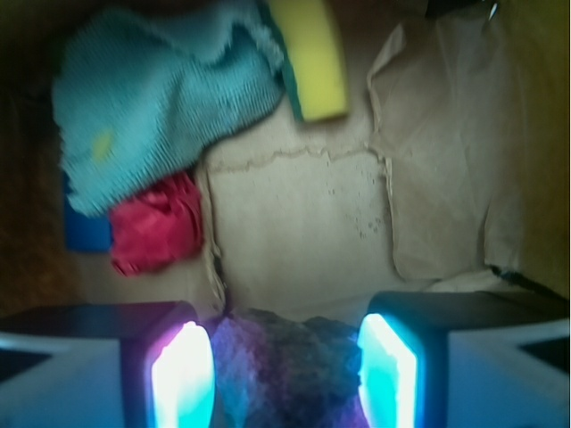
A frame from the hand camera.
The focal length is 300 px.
In this image, the paper bag at 442,178 is behind the wrinkled red cloth at 157,223 by roughly 3.1 centimetres.
Measured from the camera, the point at 21,165 is 15.7 centimetres away.
In this image, the point at 380,207 is behind the woven teal cloth at 161,99 by roughly 4.2 centimetres.
Looking at the point at 177,267 and the point at 125,187, what sits nearer the lens is the point at 125,187.
The estimated distance from the woven teal cloth at 161,99 to the wrinkled red cloth at 157,223 is 5.6 centimetres.
The distance separating the point at 177,267 and the paper bag at 442,178 is roughly 16.1 centimetres.
